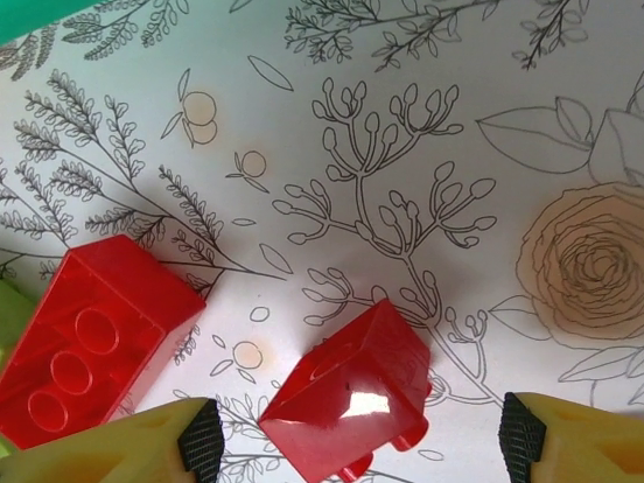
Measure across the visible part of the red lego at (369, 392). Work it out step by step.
Actual size ≈ 4.3 cm
Edge pixels: (287, 459), (426, 346)
Apparent size = sqrt((426 - 287)^2 + (459 - 346)^2) = 179 px
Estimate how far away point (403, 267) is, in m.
0.116
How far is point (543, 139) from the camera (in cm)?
10.3
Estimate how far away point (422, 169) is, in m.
0.110
